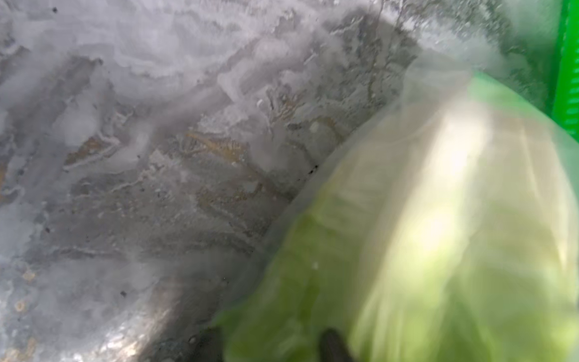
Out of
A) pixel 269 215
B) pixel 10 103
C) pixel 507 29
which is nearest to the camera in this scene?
pixel 10 103

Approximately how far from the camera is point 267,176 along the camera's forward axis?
151 mm

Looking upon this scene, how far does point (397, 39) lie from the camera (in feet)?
0.607

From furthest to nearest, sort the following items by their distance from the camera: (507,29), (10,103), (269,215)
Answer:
(507,29) > (269,215) > (10,103)

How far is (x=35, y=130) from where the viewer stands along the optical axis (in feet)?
0.350

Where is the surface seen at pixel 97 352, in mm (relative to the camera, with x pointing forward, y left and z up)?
(121, 70, -58)

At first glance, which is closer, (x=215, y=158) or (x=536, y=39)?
(x=215, y=158)

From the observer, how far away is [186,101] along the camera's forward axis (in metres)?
0.131

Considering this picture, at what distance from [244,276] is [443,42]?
0.173m

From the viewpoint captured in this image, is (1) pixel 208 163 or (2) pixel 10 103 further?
(1) pixel 208 163

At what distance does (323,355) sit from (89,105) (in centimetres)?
10.7

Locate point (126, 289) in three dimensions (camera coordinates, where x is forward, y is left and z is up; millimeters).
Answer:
(125, 62, -38)

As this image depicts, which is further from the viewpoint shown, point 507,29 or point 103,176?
point 507,29

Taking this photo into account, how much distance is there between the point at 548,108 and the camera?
0.869 ft

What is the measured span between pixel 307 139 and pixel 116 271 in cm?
9.6

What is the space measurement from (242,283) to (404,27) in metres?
0.154

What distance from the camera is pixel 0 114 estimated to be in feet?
0.334

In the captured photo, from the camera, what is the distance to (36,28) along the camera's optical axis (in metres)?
0.105

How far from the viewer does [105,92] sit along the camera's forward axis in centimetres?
11.6

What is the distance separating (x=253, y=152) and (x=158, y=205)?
0.146 feet

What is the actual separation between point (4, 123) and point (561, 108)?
333 mm

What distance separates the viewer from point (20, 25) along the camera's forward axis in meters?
0.102

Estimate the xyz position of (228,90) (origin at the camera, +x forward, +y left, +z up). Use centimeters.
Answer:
(13.9, 2.6, 3.6)
